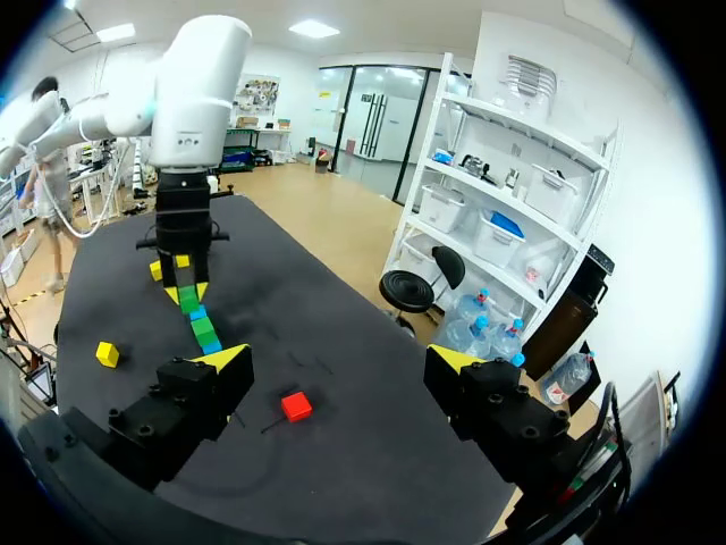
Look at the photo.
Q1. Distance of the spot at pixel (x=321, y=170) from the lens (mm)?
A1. Approx. 3976 mm

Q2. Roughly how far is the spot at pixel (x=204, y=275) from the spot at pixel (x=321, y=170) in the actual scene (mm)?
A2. Approx. 4036 mm

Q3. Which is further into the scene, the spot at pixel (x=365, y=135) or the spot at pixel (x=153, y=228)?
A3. The spot at pixel (x=365, y=135)

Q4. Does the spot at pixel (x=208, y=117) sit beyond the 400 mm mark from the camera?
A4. No

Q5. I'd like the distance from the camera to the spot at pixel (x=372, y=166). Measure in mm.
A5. Approx. 3528 mm

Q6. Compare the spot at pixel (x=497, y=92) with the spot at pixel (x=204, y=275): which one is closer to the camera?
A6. The spot at pixel (x=204, y=275)

